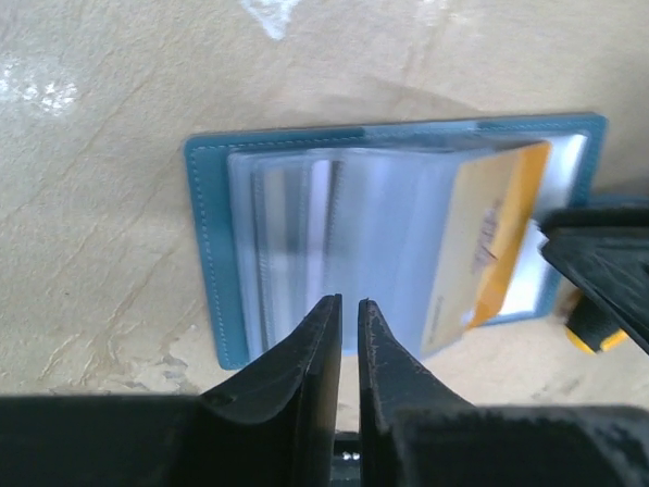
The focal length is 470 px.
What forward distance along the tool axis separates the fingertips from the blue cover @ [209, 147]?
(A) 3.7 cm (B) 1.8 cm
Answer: (A) 3.7 cm
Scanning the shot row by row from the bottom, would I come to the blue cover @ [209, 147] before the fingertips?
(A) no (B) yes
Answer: (A) no
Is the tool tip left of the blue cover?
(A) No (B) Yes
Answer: (A) No
